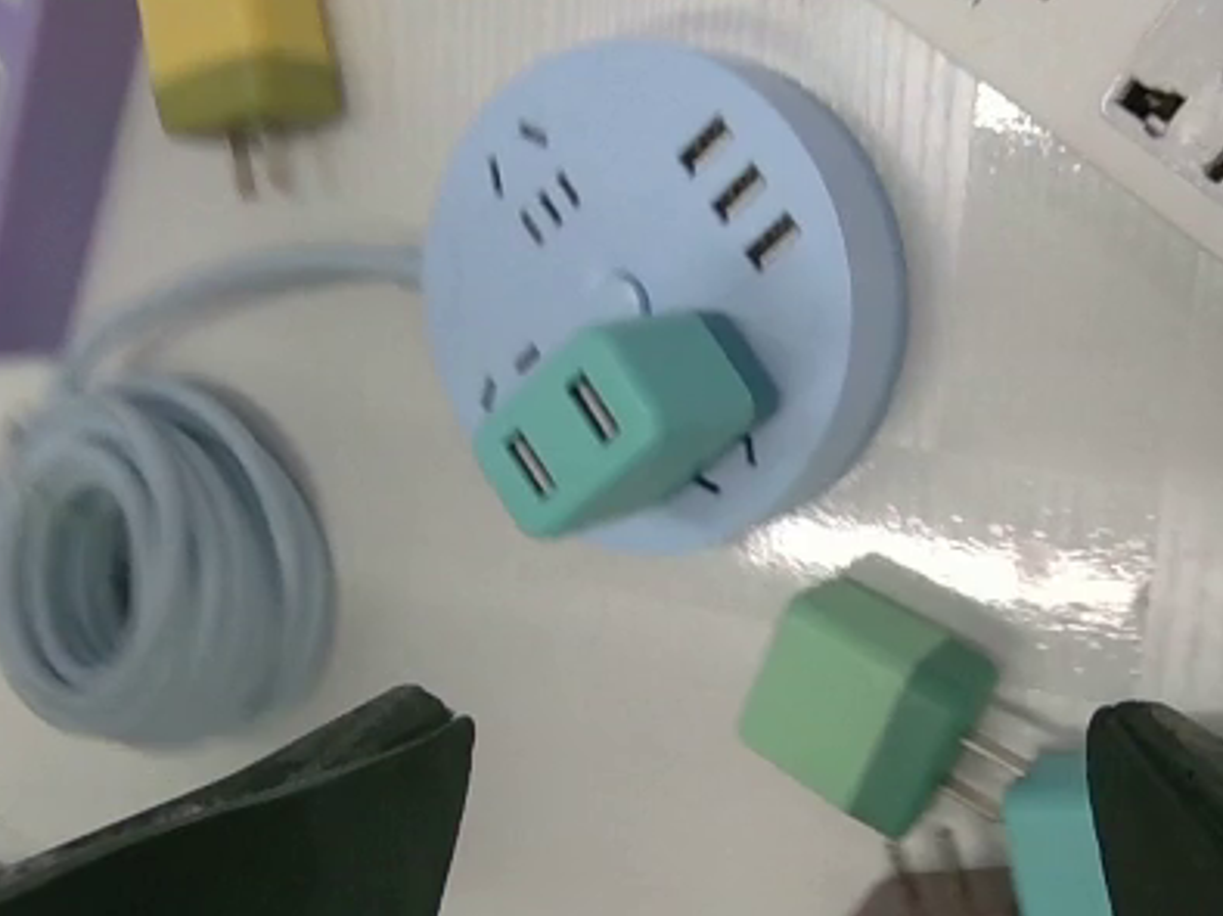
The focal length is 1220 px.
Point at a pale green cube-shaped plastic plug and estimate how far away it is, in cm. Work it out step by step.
Position in the image: (867, 700)
Endpoints: (770, 651), (957, 755)
Apparent size = sqrt((957 - 770)^2 + (755 - 651)^2) = 214 px
Real size: about 4.6 cm
Distance = focal length * real size / apparent size = 1220 * 4.6 / 214 = 26.2 cm
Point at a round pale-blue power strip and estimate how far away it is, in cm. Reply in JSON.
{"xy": [647, 178], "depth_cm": 24.7}
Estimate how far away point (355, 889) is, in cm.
11.5
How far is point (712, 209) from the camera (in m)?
0.242
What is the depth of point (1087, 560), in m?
0.256
